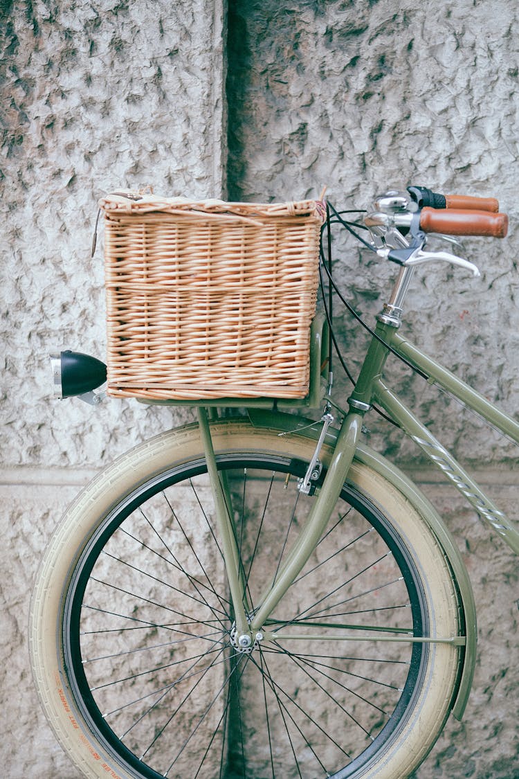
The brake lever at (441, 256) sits 1.36 m from the camera.
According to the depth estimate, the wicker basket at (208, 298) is 1.33 m from the camera.
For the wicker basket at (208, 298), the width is 0.31 m.
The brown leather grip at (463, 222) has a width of 0.04 m.
